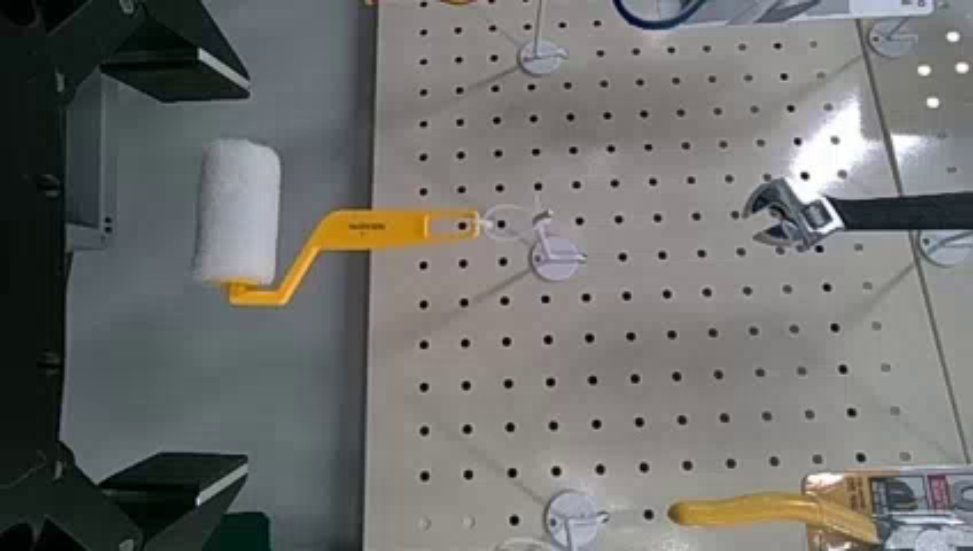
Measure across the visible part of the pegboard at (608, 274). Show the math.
Physical size ≈ 39.0 cm
Edge pixels: (372, 274), (916, 274)
Apparent size = 916 − 372 = 544 px
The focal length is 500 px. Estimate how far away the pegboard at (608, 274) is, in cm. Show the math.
Depth = focal length × physical size / apparent size = 500 × 39.0 / 544 = 35.8 cm
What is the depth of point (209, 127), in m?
0.431
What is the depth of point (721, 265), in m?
0.356
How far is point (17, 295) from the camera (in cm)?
6.2
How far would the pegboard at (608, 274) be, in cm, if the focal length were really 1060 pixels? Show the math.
Depth = focal length × physical size / apparent size = 1060 × 39.0 / 544 = 76.0 cm
